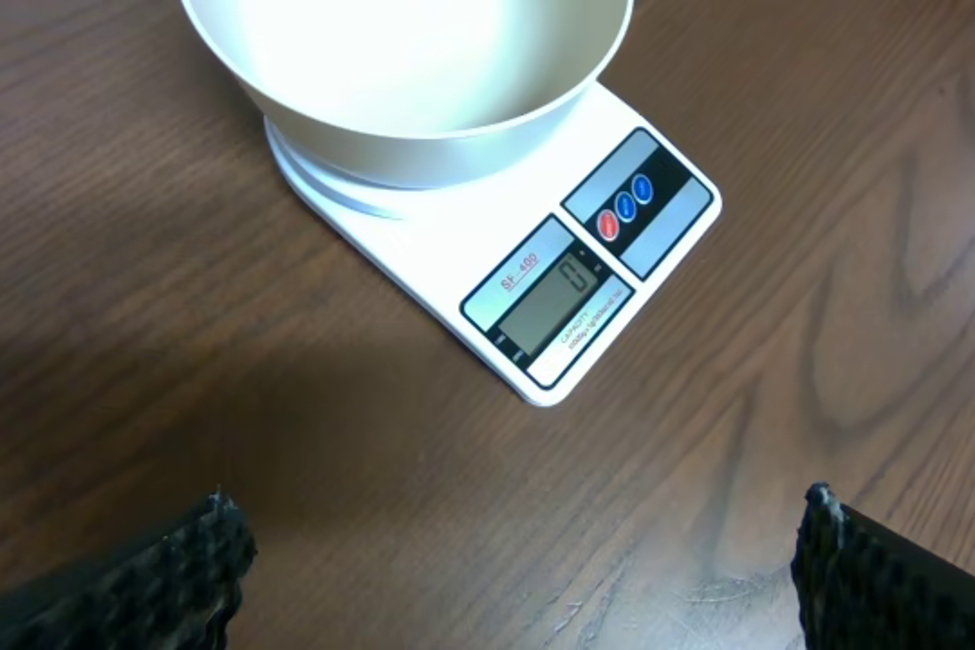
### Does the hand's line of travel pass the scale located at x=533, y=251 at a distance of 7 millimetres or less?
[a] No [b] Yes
[a] No

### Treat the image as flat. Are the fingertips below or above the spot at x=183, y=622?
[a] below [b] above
[b] above

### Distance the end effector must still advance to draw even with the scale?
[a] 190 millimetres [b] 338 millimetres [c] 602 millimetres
[a] 190 millimetres

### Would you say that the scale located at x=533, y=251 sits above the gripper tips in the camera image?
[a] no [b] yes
[b] yes

